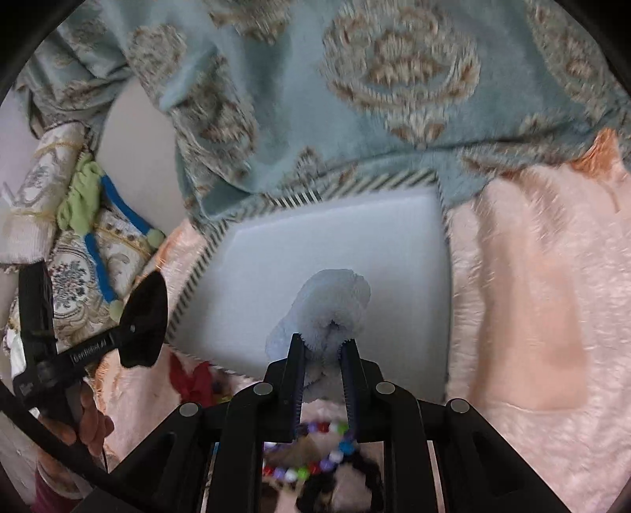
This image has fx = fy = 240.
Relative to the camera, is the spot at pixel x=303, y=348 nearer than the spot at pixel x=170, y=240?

Yes.

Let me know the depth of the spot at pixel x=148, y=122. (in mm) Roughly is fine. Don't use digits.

Three hundred ninety millimetres.

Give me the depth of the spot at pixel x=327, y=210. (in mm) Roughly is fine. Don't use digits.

Three hundred nine millimetres.

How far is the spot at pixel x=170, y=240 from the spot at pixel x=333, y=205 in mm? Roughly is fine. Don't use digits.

Four hundred ninety-one millimetres.

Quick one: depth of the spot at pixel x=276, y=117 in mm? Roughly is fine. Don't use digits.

Three hundred seven millimetres.

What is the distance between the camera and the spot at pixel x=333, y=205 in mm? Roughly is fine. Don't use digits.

Three hundred two millimetres.

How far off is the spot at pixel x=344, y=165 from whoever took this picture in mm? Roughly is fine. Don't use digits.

Three hundred fifteen millimetres.

